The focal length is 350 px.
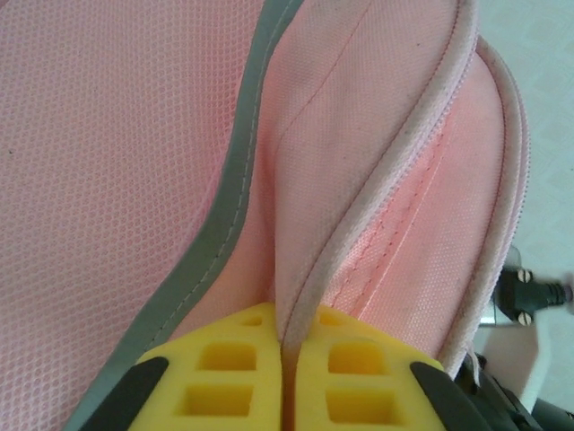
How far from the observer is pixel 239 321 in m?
0.080

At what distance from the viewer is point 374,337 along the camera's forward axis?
0.239ft

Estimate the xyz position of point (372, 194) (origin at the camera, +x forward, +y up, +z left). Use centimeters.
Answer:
(7.4, 0.4, -1.9)

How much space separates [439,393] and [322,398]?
0.019 m

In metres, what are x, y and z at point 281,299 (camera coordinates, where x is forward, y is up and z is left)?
(0.080, -0.019, 0.001)

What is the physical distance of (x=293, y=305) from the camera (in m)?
0.076

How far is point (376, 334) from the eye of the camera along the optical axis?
74mm

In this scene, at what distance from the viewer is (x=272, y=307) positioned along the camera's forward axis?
0.087 meters

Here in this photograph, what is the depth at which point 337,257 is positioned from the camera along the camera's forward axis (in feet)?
0.244

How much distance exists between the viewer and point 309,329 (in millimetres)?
75

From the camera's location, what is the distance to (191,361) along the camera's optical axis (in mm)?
64

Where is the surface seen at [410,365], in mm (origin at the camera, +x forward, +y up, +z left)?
(63, -27, -23)

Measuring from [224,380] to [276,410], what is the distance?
0.46 inches

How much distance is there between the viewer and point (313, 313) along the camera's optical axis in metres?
0.075

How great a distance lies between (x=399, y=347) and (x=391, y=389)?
0.013 meters
